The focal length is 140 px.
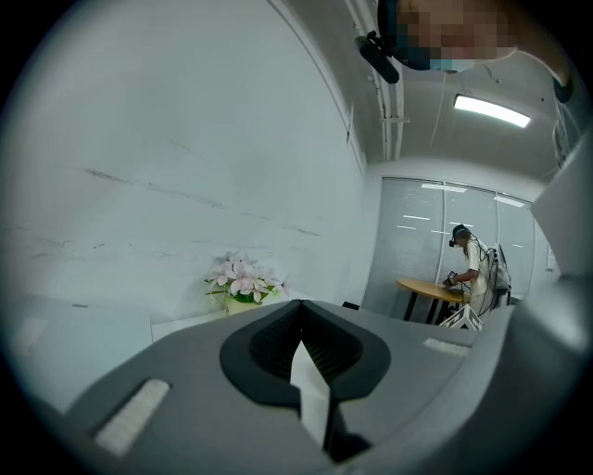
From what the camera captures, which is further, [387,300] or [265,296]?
[387,300]

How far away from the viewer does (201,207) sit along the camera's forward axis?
301 millimetres

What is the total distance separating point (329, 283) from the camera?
3.978 ft

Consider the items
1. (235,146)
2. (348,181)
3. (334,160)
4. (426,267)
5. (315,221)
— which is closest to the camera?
(235,146)

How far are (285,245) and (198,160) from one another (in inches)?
17.53

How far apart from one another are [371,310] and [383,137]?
2.578 metres

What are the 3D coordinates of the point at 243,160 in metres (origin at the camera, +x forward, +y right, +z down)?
(0.372, -0.162, -0.226)

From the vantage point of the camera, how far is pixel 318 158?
2.396ft

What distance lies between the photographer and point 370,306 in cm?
193.1

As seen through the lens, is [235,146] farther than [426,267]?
No

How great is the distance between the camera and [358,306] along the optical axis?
6.404ft

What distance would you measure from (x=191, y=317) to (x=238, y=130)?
543 millimetres

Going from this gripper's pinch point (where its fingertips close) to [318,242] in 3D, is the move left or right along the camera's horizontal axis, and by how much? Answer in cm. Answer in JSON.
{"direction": "right", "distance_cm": 12.4}

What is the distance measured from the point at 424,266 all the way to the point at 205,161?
2.535 metres

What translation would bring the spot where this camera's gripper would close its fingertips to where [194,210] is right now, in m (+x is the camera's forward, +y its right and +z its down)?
(0.177, -0.254, -0.115)

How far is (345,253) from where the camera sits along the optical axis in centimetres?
151.5

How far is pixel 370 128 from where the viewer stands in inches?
82.12

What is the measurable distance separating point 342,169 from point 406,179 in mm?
1565

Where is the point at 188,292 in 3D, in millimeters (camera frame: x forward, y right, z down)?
(289, -277, 145)

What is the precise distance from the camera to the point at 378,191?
2000 mm

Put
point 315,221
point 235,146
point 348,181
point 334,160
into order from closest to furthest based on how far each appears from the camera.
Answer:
1. point 235,146
2. point 315,221
3. point 334,160
4. point 348,181

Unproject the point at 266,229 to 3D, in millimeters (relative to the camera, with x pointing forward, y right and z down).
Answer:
(497, -113, -23)

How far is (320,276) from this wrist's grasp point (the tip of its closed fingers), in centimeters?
92.5

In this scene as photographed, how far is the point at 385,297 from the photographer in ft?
6.012

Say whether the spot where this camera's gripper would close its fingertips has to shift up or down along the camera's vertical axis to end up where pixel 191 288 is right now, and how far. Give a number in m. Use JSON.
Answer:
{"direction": "down", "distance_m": 0.080}

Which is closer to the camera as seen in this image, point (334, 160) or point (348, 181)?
point (334, 160)

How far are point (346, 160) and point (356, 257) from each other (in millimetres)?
1459
